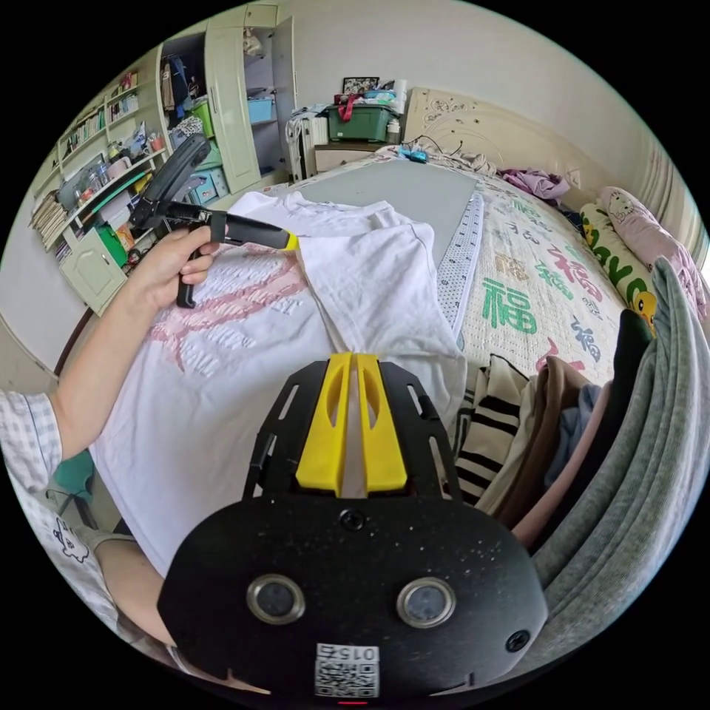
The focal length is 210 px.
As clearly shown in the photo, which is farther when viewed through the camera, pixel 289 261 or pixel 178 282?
pixel 289 261

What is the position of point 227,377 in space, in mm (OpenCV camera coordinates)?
(-138, 16, 200)

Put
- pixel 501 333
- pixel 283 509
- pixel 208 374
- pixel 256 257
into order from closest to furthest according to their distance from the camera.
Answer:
1. pixel 283 509
2. pixel 208 374
3. pixel 501 333
4. pixel 256 257

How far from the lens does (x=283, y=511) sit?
4.6cm

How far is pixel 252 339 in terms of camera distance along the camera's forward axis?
0.224 metres

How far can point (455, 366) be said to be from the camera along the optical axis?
0.213m

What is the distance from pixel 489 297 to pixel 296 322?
0.942ft

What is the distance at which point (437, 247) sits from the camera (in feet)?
1.088

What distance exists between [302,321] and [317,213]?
0.312m

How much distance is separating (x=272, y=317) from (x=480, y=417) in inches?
10.15

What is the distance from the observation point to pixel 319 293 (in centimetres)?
25.2

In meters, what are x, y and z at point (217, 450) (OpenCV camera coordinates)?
(-0.134, 0.084, 0.164)

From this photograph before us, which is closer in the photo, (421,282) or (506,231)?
(421,282)

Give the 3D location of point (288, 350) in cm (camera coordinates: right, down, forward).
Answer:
(-7.3, -1.2, 21.7)

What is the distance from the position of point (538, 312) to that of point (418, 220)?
1.002 ft

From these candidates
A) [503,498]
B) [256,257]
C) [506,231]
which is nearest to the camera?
[503,498]

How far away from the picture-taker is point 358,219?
1.200ft

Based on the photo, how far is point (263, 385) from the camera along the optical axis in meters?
0.198

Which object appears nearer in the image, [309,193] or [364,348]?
[364,348]

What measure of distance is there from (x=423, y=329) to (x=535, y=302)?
0.251 metres

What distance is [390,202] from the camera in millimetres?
437

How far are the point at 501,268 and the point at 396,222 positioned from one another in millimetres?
222

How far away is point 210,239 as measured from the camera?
0.192 m
